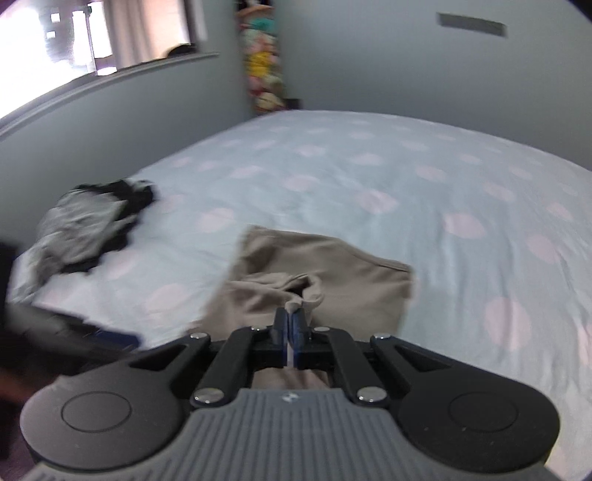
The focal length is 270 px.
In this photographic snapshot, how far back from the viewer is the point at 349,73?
5.138 feet

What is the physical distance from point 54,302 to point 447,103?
1908mm

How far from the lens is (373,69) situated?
57.21 inches

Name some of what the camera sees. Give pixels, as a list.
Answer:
- taupe garment (325,274)
- window (93,37)

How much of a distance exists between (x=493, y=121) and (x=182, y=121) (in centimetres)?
191.8

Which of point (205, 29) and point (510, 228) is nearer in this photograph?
point (510, 228)

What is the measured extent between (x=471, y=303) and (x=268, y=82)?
2041 mm

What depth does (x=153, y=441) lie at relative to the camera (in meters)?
0.040

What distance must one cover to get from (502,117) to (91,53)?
7.923 ft

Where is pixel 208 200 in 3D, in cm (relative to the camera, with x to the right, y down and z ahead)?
(-15.8, -9.8, 52.5)

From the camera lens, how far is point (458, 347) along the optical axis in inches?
8.89

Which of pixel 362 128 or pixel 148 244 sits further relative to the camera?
pixel 362 128

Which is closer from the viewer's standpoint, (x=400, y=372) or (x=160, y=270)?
(x=400, y=372)

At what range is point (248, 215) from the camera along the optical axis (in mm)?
456

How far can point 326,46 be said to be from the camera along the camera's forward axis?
1.526 meters

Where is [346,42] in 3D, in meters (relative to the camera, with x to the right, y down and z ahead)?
(0.378, -1.370, 1.431)

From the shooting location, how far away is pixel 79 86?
1001 millimetres

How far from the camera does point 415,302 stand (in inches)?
11.00
